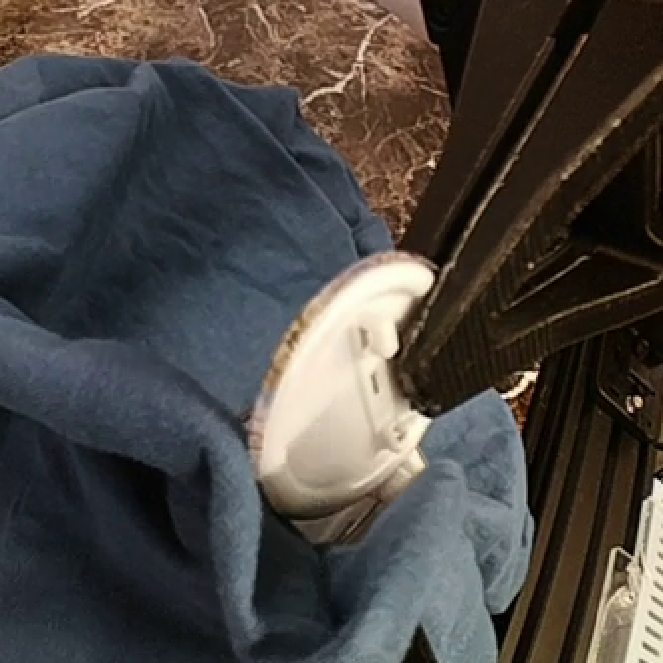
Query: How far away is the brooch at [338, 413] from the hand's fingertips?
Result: Around 33 mm.
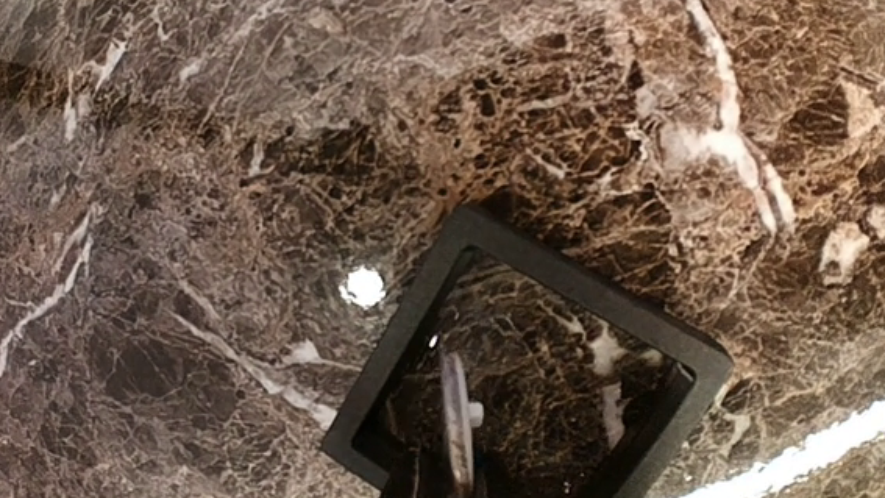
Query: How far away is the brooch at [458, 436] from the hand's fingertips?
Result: Around 13 mm.
